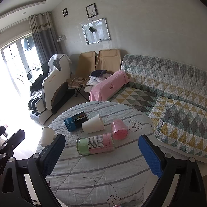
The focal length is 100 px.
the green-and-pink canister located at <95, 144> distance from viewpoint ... 31.2cm.
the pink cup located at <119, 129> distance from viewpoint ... 34.3cm.
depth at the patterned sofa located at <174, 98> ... 98.2cm.
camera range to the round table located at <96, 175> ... 26.9cm.
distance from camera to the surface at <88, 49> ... 182.2cm.
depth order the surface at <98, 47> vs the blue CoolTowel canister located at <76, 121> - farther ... The surface at <98, 47>.
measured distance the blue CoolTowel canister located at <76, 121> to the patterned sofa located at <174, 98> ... 114.9cm.
